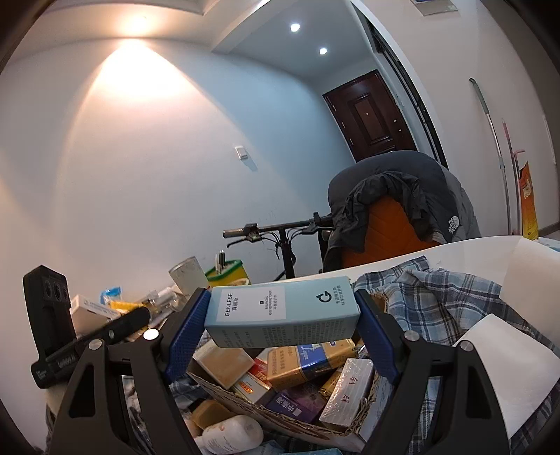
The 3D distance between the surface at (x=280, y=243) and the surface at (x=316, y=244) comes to 1.07 m.
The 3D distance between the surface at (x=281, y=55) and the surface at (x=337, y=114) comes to 1.76 m.
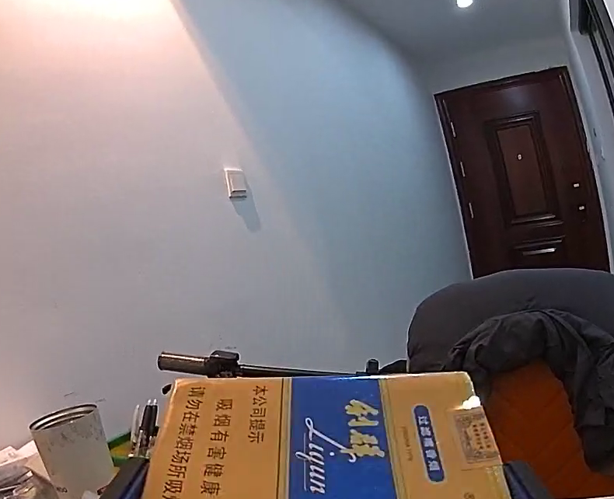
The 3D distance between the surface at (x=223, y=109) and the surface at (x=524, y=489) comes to 1.53 m.
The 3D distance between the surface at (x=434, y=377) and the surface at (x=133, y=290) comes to 1.05 m.
